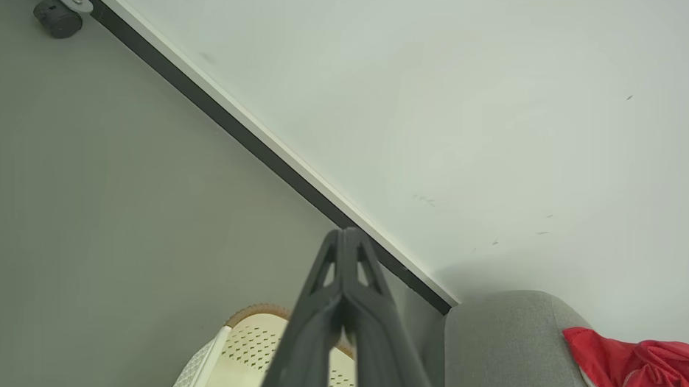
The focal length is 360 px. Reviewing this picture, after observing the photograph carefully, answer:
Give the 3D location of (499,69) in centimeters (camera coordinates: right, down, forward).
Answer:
(24.9, -19.8, 59.0)

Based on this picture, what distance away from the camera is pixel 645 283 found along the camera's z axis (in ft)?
2.53

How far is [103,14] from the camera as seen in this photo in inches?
25.09

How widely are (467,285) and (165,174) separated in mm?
713

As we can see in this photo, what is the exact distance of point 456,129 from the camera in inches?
25.87

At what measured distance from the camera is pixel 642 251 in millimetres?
726

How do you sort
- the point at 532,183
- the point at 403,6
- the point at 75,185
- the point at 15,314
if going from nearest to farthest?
the point at 15,314 → the point at 75,185 → the point at 403,6 → the point at 532,183

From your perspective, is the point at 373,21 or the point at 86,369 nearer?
the point at 86,369

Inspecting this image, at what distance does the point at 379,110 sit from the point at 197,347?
490 mm

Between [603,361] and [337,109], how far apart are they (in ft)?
2.01

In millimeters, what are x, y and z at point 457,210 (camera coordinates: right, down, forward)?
(238, 38, 755)

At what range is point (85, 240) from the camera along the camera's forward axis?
45.3 centimetres

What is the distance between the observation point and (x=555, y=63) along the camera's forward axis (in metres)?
0.57

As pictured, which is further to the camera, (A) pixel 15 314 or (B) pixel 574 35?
(B) pixel 574 35

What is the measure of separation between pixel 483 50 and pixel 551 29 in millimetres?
97

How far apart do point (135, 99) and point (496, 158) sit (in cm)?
65.4

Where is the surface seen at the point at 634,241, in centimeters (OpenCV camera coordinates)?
(59.9, 9.8, 71.7)

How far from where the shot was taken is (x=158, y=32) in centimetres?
64.6

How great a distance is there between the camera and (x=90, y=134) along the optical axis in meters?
0.54

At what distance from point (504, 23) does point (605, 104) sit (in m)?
0.22

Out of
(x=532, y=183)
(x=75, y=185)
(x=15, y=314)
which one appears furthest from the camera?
(x=532, y=183)

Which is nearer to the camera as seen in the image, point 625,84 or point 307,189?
point 625,84

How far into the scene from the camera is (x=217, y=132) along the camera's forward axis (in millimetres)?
730
